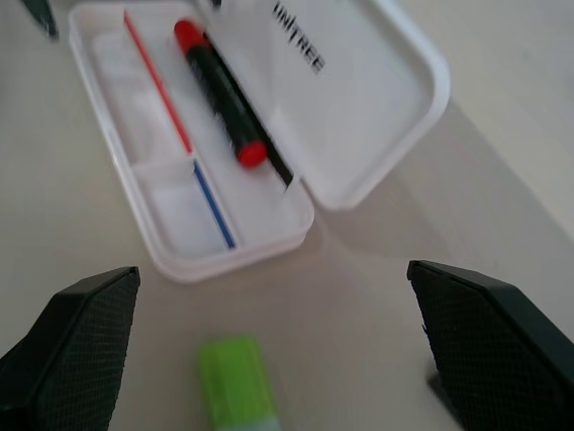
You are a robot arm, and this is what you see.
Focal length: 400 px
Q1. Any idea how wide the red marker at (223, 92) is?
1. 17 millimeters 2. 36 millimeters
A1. 1.

